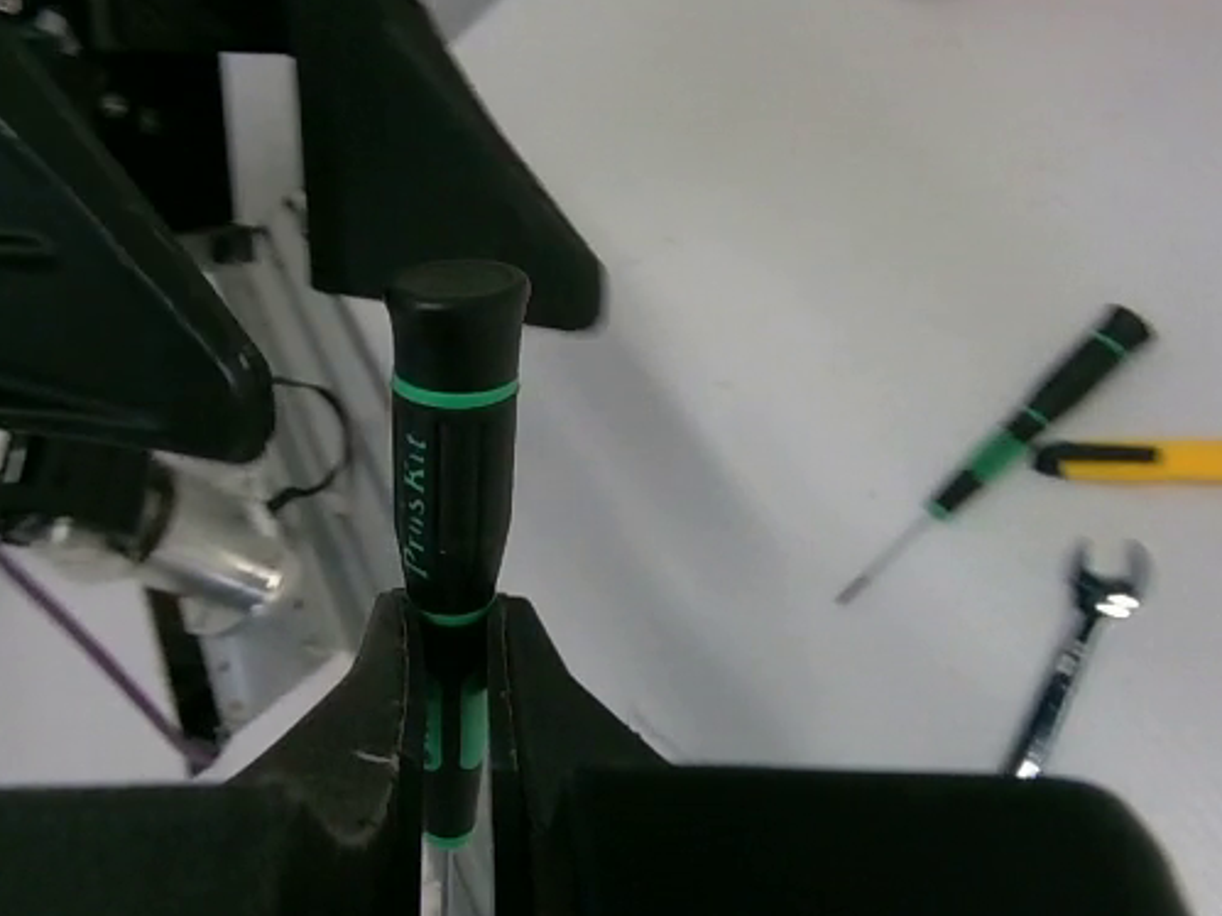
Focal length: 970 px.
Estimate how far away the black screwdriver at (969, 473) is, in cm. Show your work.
Actual span ≈ 14.9 cm
Edge pixels: (835, 600), (1136, 316)
Apparent span = sqrt((1136 - 835)^2 + (600 - 316)^2) = 414 px
Distance from the camera = focal length * actual span / apparent span = 970 * 14.9 / 414 = 34.9 cm
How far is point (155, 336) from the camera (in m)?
0.131
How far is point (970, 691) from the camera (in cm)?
34.1
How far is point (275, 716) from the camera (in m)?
0.510
